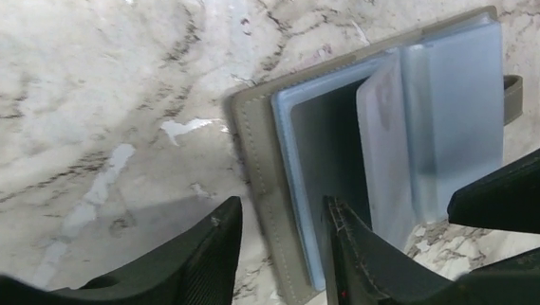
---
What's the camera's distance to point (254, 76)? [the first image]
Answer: Point (254, 76) sits 6.1 inches from the camera.
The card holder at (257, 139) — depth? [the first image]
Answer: The camera is separated from the card holder at (257, 139) by 6.4 inches.
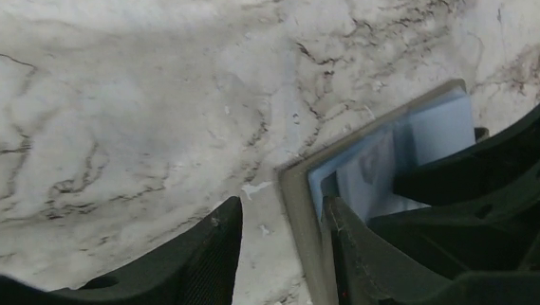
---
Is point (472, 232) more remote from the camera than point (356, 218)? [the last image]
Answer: yep
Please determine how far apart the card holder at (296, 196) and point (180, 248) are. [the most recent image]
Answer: In the real scene, the card holder at (296, 196) and point (180, 248) are separated by 5.4 inches, point to point.
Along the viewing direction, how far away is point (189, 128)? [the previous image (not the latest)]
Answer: The depth of point (189, 128) is 5.8 inches.
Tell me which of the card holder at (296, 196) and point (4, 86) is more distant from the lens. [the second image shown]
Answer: Comparing the card holder at (296, 196) with point (4, 86), the object at greater depth is the card holder at (296, 196).
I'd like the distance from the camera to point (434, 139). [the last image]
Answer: Relative to the camera, point (434, 139) sits at a depth of 10.5 inches.
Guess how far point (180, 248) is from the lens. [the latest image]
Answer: Point (180, 248) has a depth from the camera of 3.8 inches.
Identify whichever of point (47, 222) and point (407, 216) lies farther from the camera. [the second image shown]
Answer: Ranking point (47, 222) and point (407, 216) by depth, the farther comes out as point (407, 216).
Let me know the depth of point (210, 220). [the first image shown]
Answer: Point (210, 220) lies at roughly 4.6 inches from the camera.
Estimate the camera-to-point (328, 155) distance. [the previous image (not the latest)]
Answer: The depth of point (328, 155) is 6.8 inches.
